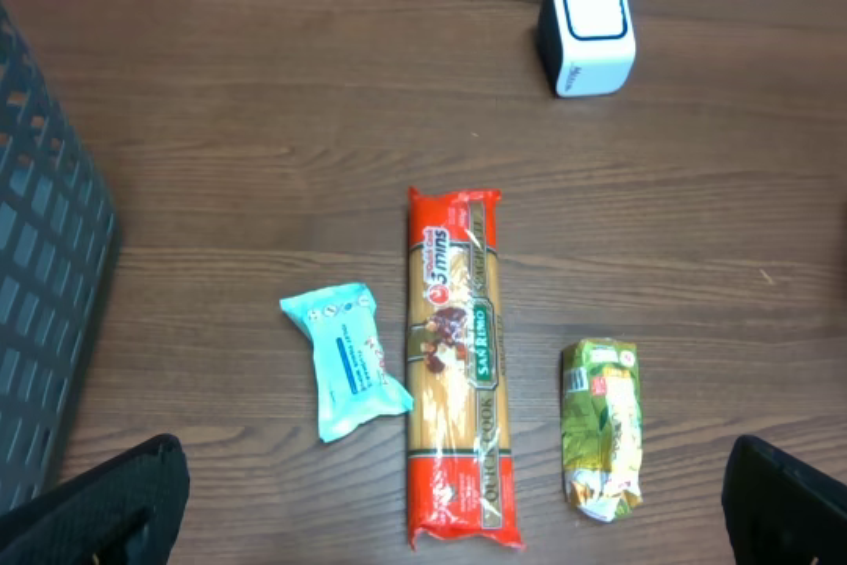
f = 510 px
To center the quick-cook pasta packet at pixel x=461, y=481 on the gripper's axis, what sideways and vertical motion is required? right by 0.5 inches, down by 9.1 inches
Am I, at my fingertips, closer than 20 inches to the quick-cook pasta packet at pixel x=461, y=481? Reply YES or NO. YES
